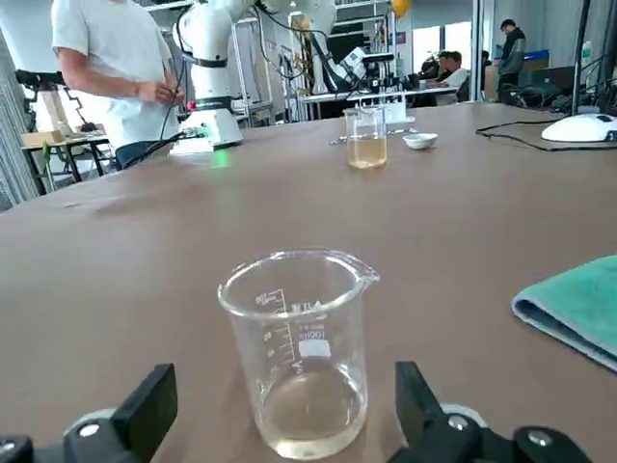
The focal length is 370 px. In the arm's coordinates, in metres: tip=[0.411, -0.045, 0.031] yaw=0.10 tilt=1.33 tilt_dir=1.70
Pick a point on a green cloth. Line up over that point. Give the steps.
Green cloth: pixel (577, 303)
Spot straight below the gripper: (289, 363)
Gap right in the picture ≈ 0.160 m
Gap up in the picture ≈ 0.059 m
Picture right, in the arm's axes = (cos(yaw), sin(yaw)) = (cos(0.10), sin(0.10)) = (0.995, 0.100)
Picture up, in the arm's axes = (-sin(yaw), cos(yaw)) = (-0.100, 0.995)
Move = gap right × picture right + gap up × picture up = 0.160 × (0.995, 0.100) + 0.059 × (-0.100, 0.995) = (0.153, 0.075) m
Goal = tip + move = (0.411, -0.045) + (0.153, 0.075) = (0.564, 0.030) m
Length of the move = √(0.153² + 0.075²) = 0.170 m
Lined up already (within 0.02 m)? 0.170 ≥ 0.02, so no
